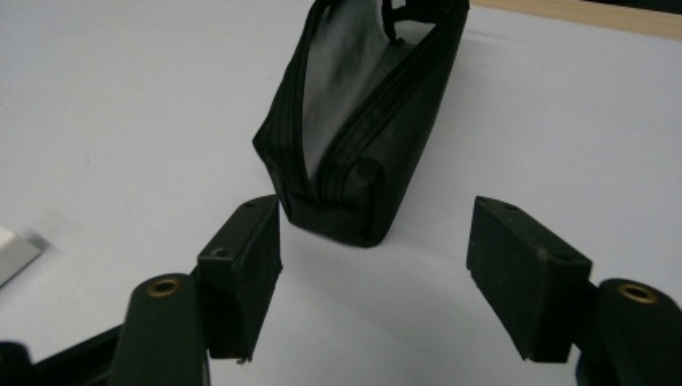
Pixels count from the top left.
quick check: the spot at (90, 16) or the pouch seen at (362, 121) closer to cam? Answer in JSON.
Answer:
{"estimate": "pouch seen at (362, 121)"}
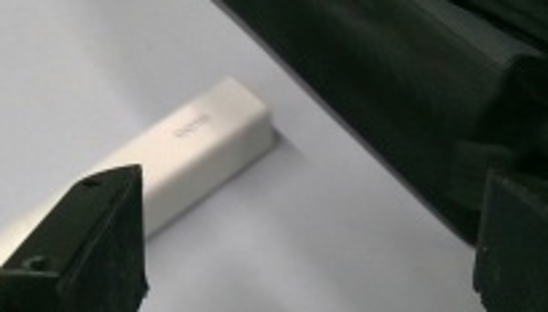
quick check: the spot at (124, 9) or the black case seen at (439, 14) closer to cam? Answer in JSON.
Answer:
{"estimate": "black case seen at (439, 14)"}
